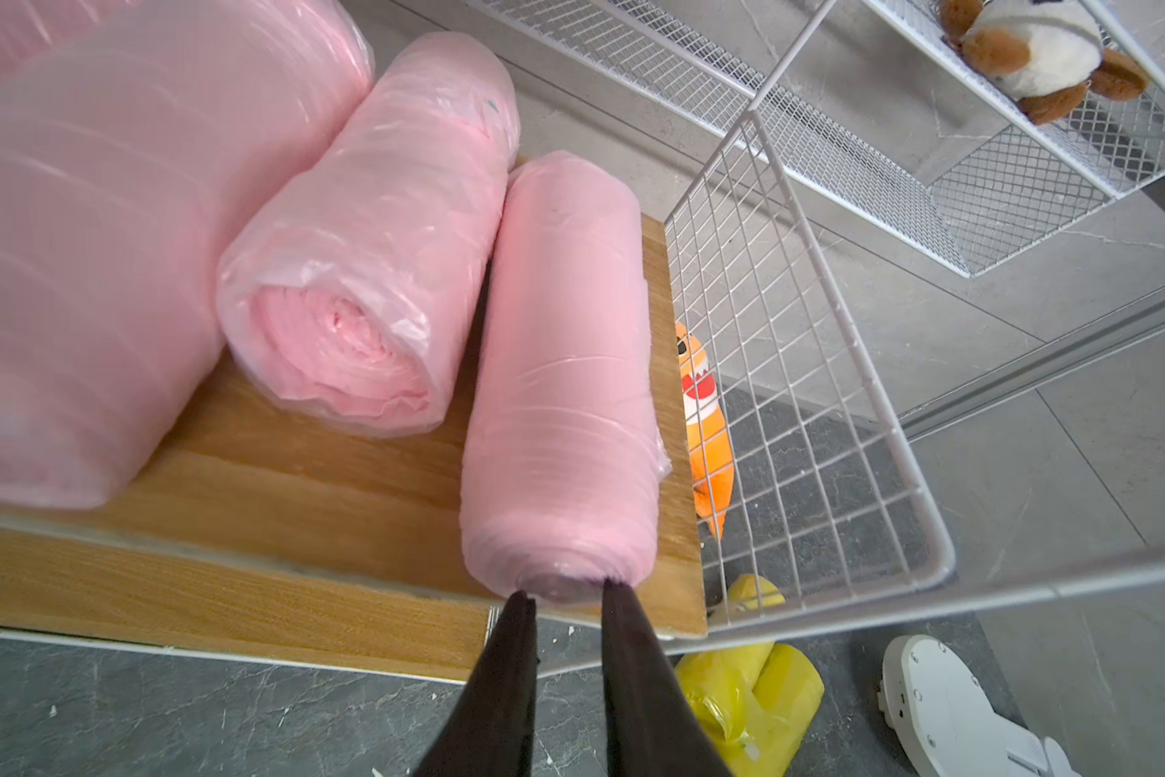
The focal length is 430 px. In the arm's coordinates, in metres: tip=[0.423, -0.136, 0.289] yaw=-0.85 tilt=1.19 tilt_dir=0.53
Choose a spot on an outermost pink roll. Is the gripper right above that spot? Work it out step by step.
Outermost pink roll: at (561, 377)
Where the gripper would land: (570, 617)
Gap right in the image ≈ -0.014 m
Gap up in the image ≈ 0.040 m
Image right, in the arm's axes = (cos(yaw), sin(yaw)) = (cos(-0.85), sin(-0.85)) = (0.660, -0.751)
Image up, in the arm's axes = (-sin(yaw), cos(yaw)) = (0.751, 0.660)
Move = gap right · image right + gap up · image up = -0.014 · (0.660, -0.751) + 0.040 · (0.751, 0.660) = (0.021, 0.037) m
New position = tip + move = (0.423, -0.136) + (0.021, 0.037) = (0.444, -0.099) m
Distance to move = √(0.021² + 0.037²) = 0.043 m
Lined up (within 0.02 m)? 0.043 ≥ 0.02, so no
